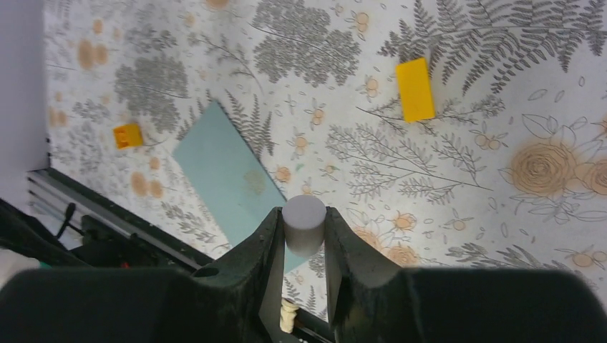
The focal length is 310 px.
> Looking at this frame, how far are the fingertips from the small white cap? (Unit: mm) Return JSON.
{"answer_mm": 15}
